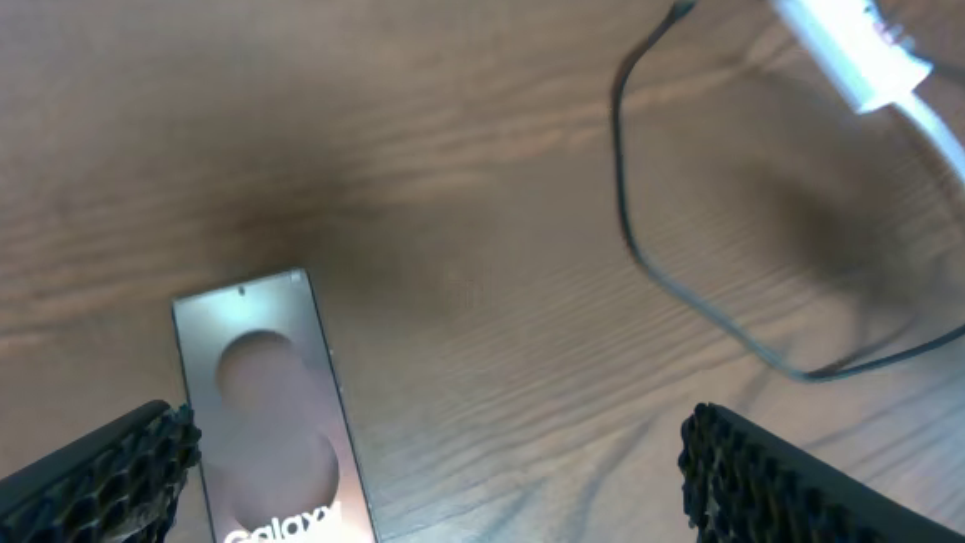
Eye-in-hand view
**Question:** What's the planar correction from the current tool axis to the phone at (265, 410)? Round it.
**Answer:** 4 in left, 5 in down

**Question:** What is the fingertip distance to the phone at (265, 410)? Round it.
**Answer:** 9 in

